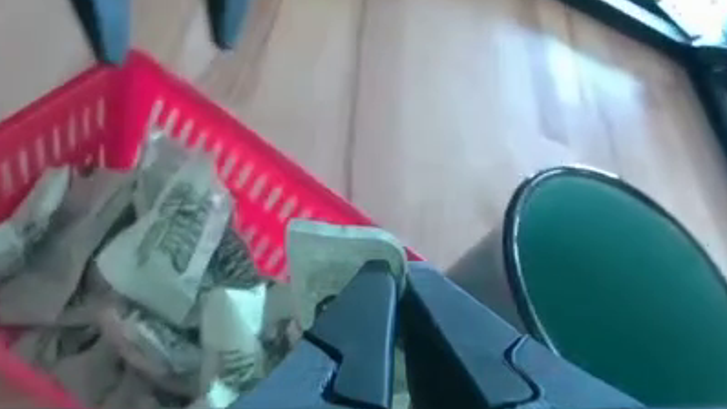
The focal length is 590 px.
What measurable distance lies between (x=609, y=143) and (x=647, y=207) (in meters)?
0.221

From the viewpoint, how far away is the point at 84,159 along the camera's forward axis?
217mm

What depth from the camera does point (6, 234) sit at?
0.599ft

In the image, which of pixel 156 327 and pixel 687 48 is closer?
pixel 156 327

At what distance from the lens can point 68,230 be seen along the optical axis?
0.195 metres

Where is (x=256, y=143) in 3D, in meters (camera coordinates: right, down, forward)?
(-0.038, -0.022, 0.212)

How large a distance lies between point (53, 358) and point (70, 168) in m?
0.063

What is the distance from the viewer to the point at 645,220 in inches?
9.37

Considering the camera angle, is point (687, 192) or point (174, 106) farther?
point (687, 192)

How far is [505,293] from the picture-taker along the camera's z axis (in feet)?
0.607

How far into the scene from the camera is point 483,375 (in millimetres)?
68

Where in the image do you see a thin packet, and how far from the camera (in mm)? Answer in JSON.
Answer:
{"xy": [342, 262], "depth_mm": 111}

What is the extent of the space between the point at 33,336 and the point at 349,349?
0.158 meters

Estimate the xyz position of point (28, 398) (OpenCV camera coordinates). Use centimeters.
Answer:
(-10.6, 6.2, 18.6)

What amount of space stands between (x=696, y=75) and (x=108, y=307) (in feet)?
1.908

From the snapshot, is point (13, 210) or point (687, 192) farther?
point (687, 192)

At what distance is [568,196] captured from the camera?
0.228 metres

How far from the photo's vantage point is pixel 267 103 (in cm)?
30.8
